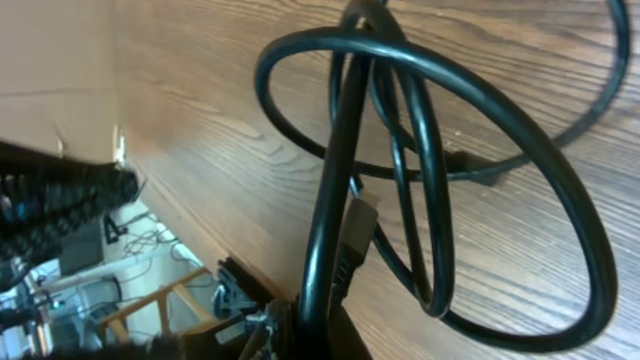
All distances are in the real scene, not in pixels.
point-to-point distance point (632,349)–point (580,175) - 4.3 inches.
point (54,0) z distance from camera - 28.9 inches.
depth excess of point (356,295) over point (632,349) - 7.2 inches.
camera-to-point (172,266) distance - 120.8 inches.
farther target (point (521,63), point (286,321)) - Point (521,63).
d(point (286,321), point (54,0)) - 33.5 inches.
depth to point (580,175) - 10.8 inches.
